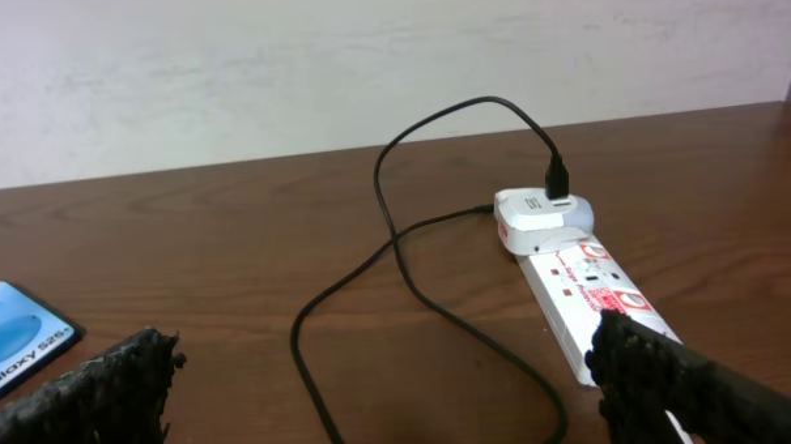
Where is the white adapter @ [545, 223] vertically in the frame compared to the phone, up or down?
Up.
What horizontal direction, left or right, takes the white adapter to the phone in this picture?
Left.
